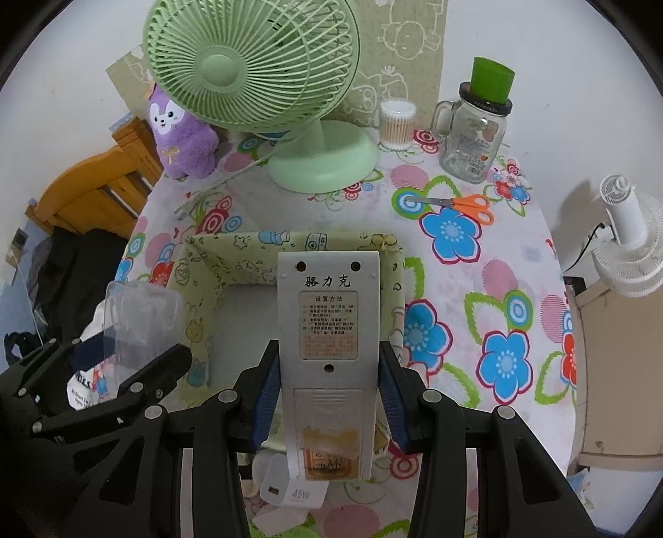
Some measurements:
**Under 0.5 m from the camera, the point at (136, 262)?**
yes

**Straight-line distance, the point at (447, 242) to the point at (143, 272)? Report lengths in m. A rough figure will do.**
Close to 0.45 m.

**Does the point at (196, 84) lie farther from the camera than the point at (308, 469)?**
yes

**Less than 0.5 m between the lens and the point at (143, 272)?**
yes

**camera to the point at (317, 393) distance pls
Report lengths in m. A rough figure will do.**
Around 0.10 m.

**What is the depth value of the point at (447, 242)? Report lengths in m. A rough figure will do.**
I'd say 0.29 m.

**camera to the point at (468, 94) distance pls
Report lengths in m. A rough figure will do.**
Roughly 0.21 m from the viewpoint.

